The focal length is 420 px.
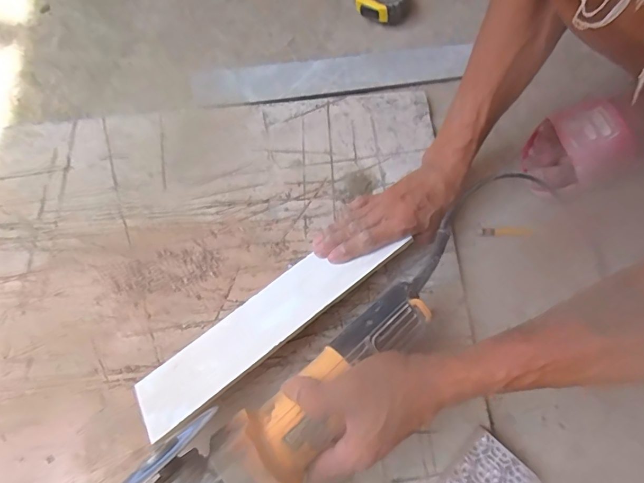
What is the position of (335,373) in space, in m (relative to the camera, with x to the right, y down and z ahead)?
(0.011, 0.104, 0.330)

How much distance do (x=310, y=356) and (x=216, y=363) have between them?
0.293 feet

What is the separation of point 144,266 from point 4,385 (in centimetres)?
16.6

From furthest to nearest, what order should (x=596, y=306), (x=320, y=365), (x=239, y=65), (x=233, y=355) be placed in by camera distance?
(x=239, y=65), (x=233, y=355), (x=320, y=365), (x=596, y=306)

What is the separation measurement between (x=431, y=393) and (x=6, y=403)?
400 millimetres

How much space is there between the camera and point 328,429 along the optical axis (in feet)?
1.065

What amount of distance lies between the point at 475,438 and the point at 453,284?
0.487 ft

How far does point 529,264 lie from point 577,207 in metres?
0.089

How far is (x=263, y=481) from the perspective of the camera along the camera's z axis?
0.297m

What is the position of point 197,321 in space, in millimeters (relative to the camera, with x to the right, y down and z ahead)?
(-127, 83, 441)

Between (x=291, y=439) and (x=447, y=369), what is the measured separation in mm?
127

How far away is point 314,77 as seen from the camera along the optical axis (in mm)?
565

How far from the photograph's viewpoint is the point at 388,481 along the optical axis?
376mm

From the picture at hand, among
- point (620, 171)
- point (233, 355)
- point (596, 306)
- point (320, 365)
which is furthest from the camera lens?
point (620, 171)

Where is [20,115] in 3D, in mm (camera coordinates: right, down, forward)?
(-378, -159, 557)

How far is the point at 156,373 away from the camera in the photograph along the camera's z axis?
1.360 feet

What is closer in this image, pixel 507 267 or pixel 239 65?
pixel 507 267

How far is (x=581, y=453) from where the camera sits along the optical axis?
39.1cm

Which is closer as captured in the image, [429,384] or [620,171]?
[429,384]

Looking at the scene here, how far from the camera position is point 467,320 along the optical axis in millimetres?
424

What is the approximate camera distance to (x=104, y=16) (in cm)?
61.0

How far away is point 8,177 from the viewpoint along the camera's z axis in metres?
0.518

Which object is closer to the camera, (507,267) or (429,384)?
(429,384)
